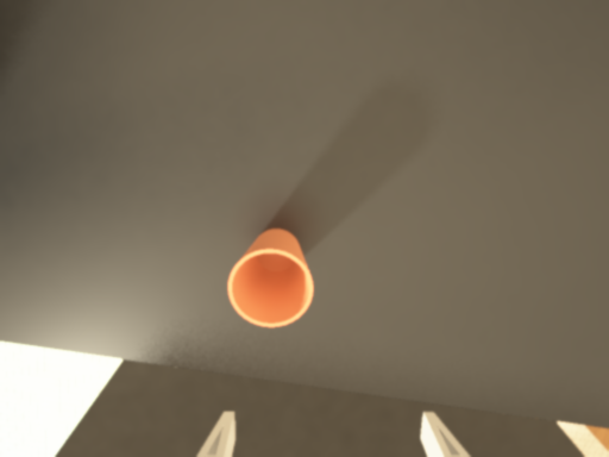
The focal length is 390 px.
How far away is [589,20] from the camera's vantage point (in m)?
0.379

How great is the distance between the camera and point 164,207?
1.396 feet

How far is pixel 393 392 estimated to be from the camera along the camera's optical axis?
0.498 metres

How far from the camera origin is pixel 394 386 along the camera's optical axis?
1.625ft

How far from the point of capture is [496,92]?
39.7 cm

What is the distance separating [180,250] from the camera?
0.440 meters

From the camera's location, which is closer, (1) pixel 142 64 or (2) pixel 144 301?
(1) pixel 142 64

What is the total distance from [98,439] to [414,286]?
0.691m

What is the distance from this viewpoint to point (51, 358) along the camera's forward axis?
4.636ft

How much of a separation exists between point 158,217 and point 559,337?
0.498m

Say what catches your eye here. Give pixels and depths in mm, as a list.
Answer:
- cup [271,281]: 424 mm

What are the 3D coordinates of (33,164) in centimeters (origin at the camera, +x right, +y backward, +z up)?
(-28.5, -41.0, 6.7)

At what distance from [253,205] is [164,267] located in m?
0.127

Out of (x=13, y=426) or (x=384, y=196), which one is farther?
(x=13, y=426)

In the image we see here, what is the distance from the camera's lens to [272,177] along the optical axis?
16.45 inches

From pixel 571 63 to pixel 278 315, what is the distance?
382 mm

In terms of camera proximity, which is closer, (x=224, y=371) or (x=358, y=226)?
(x=358, y=226)

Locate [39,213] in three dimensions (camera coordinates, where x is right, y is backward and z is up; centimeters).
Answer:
(-28.8, -42.5, 1.6)
